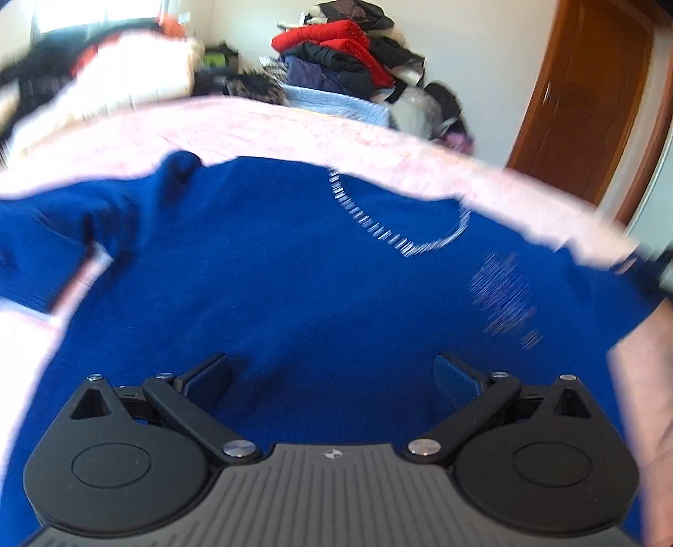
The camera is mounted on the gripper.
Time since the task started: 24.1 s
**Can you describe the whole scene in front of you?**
A blue long-sleeved garment is spread out on a pale pink surface that looks like a bed, with my gripper at the bottom of the view. Behind it are piles of clothes, including red, black and white ones. A brown wooden door stands at the right, next to a pale wall.

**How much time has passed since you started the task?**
24.1 seconds have passed since I started the task.

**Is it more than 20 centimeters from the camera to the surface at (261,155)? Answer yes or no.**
Yes.

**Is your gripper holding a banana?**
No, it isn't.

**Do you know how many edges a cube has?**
12 edges

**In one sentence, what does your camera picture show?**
It shows a blue long-sleeved top laid out on a pale pink bed-like surface, with heaps of clothes and a wooden door behind it.

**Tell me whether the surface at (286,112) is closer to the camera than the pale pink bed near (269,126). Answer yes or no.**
No.

